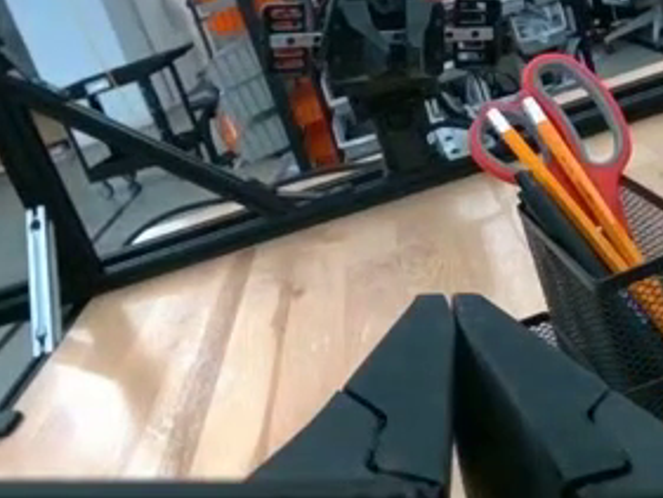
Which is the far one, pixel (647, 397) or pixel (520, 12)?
pixel (520, 12)
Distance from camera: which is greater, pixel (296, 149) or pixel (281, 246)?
pixel (296, 149)
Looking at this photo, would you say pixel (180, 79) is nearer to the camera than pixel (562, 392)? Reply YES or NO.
NO
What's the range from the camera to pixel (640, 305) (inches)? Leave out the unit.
11.7
